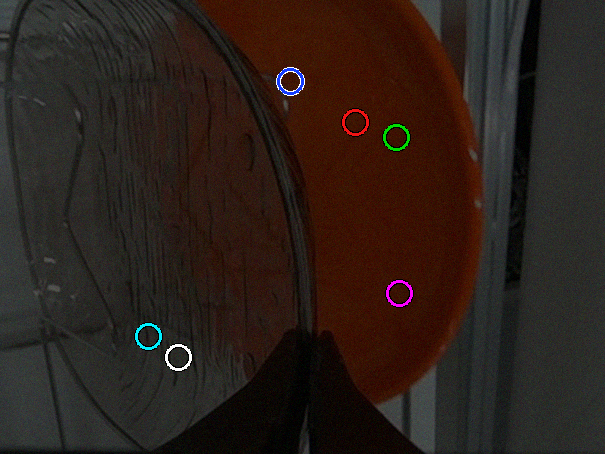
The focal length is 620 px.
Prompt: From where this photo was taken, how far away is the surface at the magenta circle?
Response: The distance from the camera to the surface at the magenta circle comes out to 18.4 cm.

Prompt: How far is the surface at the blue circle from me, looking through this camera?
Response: The distance from the camera to the surface at the blue circle is 20.5 cm.

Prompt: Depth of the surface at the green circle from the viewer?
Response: The depth at the surface at the green circle is 17.8 cm.

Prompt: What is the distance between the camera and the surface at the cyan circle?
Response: The estimated depth of the surface at the cyan circle from the camera is 20.1 cm.

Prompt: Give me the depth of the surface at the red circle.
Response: The z-distance from the camera to the surface at the red circle is 19.0 cm.

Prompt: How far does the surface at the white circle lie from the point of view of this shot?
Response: By my estimate, the surface at the white circle is 19.3 cm from the camera.

